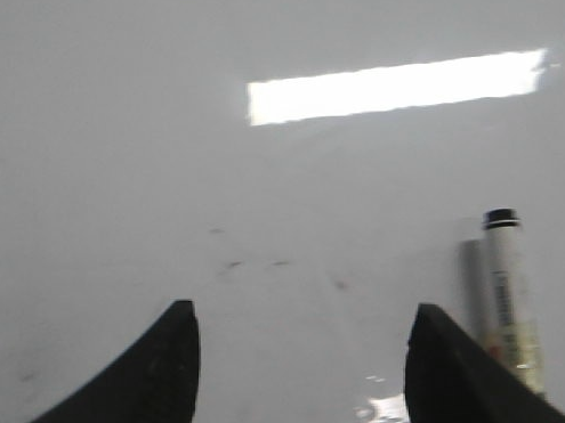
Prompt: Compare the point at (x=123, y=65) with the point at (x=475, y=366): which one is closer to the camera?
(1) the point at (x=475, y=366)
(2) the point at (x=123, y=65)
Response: 1

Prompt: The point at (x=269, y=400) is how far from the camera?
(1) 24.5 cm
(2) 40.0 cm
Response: 1

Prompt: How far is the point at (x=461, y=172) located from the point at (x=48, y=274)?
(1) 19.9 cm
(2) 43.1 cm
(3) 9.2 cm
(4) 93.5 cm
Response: 1

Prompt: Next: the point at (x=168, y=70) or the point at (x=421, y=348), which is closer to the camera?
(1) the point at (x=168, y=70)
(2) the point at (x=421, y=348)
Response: 2

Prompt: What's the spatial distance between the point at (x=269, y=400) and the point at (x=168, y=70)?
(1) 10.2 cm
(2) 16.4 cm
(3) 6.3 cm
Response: 2

